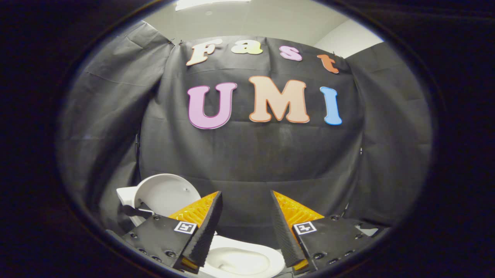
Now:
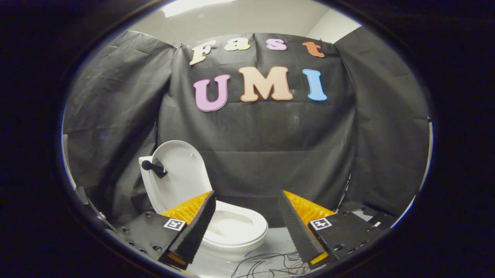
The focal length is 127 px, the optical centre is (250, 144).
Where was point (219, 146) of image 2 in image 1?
[216, 173]
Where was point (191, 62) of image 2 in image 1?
[188, 62]
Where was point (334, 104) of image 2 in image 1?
[347, 128]
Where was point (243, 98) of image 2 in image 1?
[252, 117]
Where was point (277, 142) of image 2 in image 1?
[286, 171]
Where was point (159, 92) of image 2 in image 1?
[145, 97]
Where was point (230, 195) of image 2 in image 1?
[229, 226]
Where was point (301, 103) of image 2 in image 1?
[317, 128]
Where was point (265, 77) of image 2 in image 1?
[280, 92]
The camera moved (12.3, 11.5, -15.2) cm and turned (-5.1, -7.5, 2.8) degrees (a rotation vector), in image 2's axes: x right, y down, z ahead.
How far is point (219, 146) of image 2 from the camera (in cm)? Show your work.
In image 1: (216, 173)
Lens distortion: too large to triangulate
Depth ≈ 84.6 cm
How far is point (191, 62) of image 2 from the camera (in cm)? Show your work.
In image 1: (188, 62)
Lens distortion: too large to triangulate
Depth ≈ 78.6 cm
